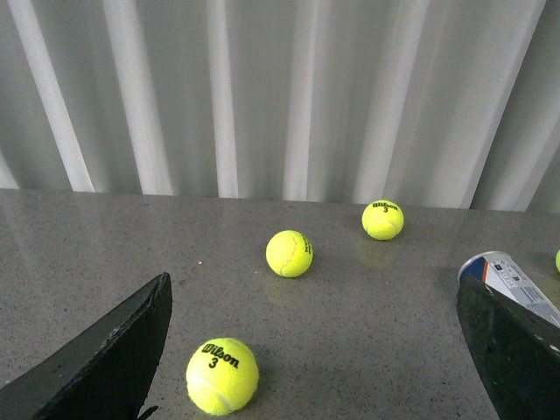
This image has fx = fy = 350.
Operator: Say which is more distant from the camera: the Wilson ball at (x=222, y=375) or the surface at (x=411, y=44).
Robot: the surface at (x=411, y=44)
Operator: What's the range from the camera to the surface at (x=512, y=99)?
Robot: roughly 61.3 cm
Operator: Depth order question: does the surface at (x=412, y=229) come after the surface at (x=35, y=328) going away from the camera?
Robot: yep
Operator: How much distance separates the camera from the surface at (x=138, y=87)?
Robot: roughly 58.0 cm
